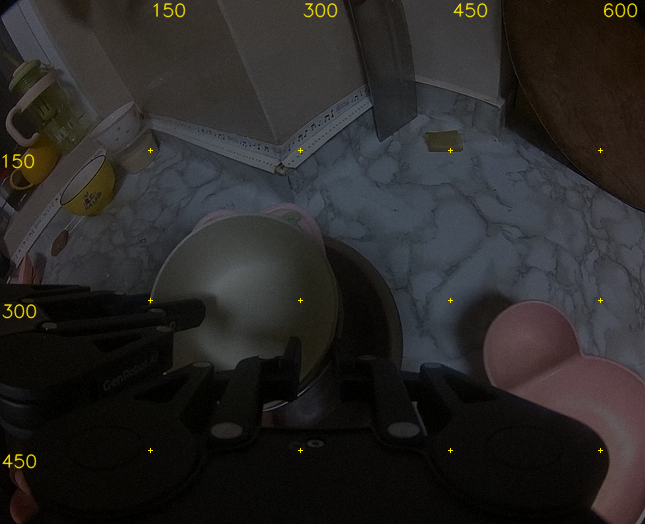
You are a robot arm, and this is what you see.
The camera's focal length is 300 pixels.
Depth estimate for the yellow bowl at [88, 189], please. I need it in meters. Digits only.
0.398
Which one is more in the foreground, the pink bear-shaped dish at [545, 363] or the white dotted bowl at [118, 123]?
pink bear-shaped dish
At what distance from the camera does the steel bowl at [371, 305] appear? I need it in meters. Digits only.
0.200
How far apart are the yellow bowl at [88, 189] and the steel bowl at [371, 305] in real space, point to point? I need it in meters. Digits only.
0.505
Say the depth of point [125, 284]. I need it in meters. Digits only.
0.340
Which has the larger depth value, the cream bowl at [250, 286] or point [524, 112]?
point [524, 112]
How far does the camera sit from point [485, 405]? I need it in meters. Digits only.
0.061
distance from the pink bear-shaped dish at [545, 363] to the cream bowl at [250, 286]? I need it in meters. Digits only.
0.205
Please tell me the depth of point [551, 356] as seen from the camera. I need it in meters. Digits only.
0.153
